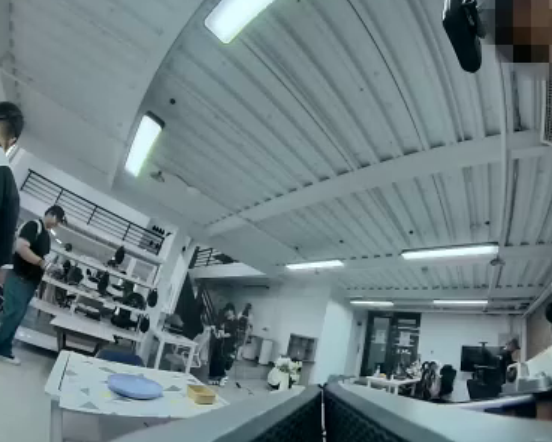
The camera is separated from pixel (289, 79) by 1659 millimeters.
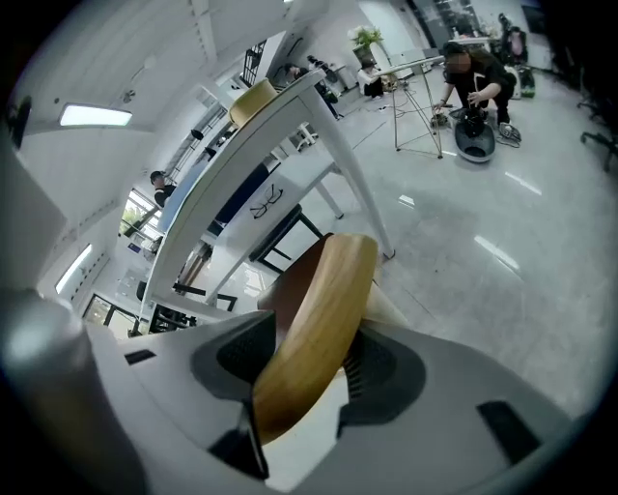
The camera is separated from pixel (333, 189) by 1308 millimeters.
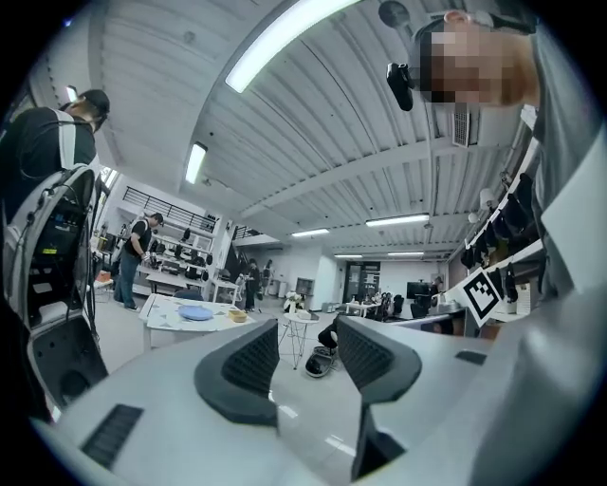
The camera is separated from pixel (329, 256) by 5814 millimeters.
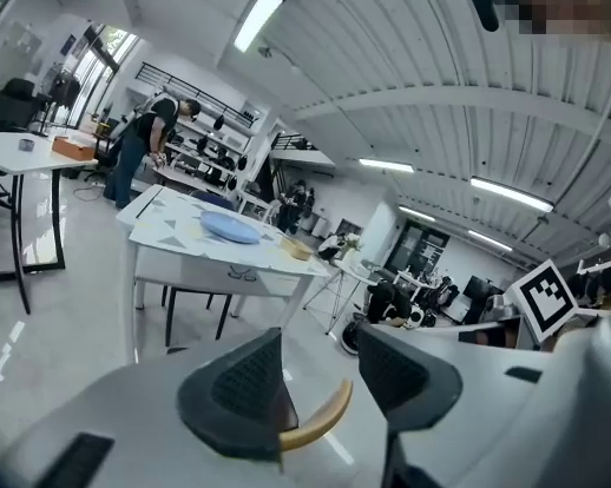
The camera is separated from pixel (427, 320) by 2642 millimeters.
